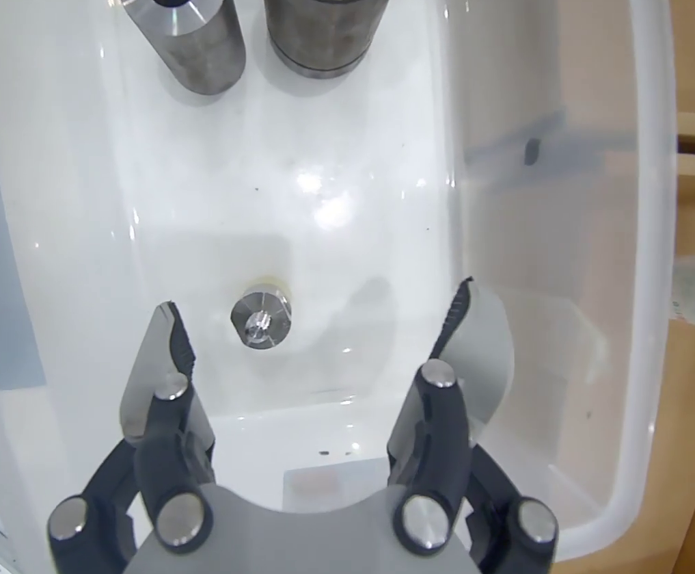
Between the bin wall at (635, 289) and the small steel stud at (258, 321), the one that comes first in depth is the bin wall.
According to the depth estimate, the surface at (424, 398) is 83 mm from the camera.
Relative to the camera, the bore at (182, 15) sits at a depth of 106 mm.
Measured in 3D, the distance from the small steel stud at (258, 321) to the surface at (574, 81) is 134 mm.
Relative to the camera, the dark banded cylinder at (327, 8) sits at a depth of 108 mm.
